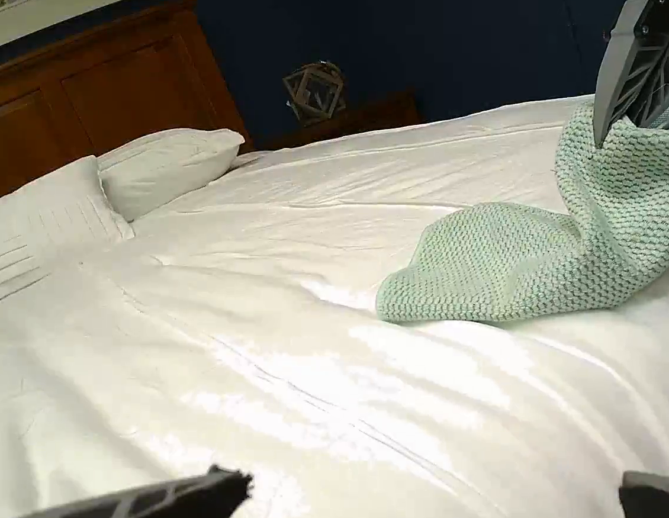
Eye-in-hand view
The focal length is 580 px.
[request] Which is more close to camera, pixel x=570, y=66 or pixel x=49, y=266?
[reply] Pixel x=49, y=266 is in front.
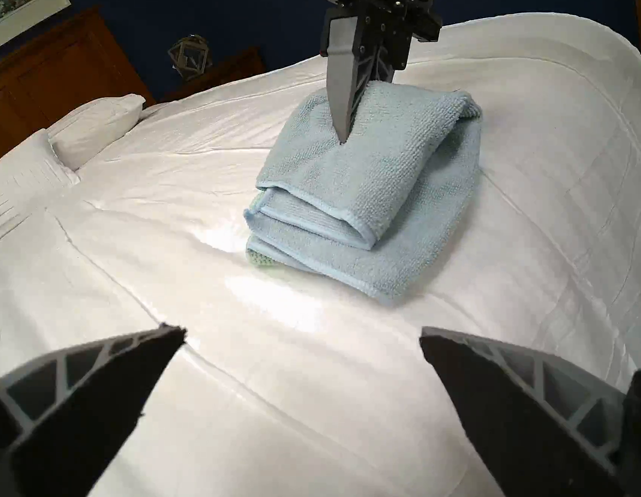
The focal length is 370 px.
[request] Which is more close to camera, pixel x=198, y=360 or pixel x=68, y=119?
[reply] Pixel x=198, y=360 is in front.
